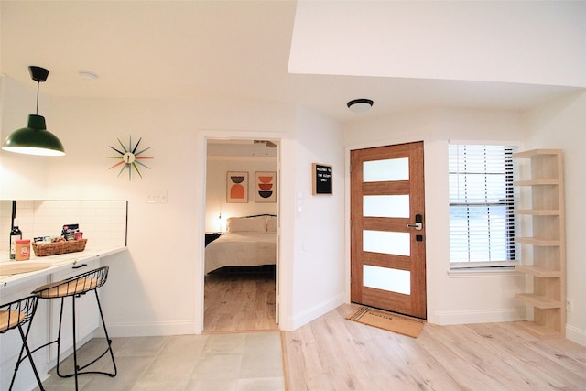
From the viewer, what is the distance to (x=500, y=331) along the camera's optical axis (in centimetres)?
257

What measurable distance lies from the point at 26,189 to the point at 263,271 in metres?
3.45

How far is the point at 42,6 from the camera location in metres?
1.37

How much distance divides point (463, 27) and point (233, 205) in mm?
5113

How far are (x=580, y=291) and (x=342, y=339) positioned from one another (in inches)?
90.3

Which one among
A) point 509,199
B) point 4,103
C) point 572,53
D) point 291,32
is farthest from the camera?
point 509,199

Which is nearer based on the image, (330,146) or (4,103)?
(4,103)

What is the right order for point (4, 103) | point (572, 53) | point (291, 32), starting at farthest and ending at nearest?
point (572, 53)
point (4, 103)
point (291, 32)

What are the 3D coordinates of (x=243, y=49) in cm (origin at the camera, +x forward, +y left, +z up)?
(177, 35, 103)

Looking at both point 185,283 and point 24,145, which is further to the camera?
point 185,283

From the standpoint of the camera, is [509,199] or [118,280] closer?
[118,280]

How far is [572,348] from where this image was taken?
89.4 inches

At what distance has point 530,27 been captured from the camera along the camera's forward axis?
2363mm

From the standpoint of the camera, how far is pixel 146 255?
250 centimetres

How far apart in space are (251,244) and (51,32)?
334 centimetres

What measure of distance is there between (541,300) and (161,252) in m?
3.85

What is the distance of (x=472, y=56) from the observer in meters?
2.27

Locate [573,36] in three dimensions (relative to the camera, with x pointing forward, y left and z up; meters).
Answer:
(2.42, -2.71, 1.54)

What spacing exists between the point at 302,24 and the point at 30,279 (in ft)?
8.93

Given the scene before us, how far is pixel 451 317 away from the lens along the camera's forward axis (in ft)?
8.94

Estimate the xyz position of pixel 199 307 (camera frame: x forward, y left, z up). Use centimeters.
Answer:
(251, 94, -112)

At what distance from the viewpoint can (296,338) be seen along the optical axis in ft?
8.02

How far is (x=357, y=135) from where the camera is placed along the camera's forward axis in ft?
10.7
